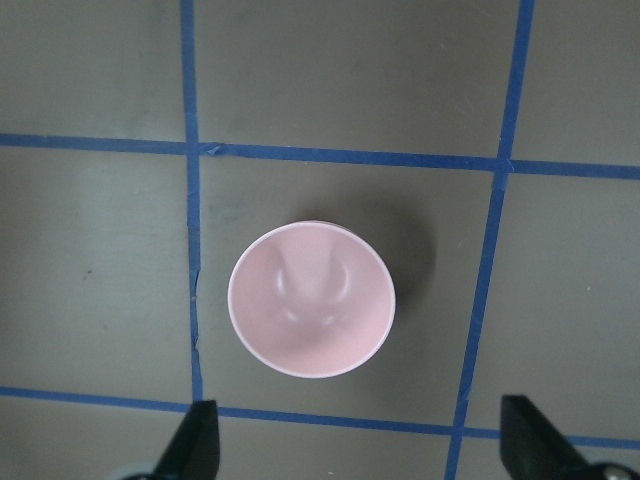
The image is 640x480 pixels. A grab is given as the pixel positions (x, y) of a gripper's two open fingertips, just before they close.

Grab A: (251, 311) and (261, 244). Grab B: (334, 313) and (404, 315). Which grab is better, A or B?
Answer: B

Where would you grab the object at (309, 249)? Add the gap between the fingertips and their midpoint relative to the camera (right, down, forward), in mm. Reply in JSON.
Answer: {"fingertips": [[326, 289], [404, 307]], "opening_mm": 60, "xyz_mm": [33, 43, 350]}

